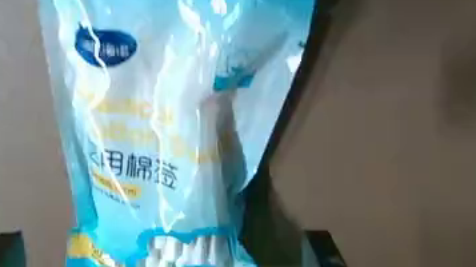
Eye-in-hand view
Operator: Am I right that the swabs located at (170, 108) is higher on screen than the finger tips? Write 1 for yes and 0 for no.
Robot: 1
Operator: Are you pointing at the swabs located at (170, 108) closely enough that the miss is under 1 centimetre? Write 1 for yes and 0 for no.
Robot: 0
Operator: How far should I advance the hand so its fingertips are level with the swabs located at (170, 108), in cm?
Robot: 2.9 centimetres
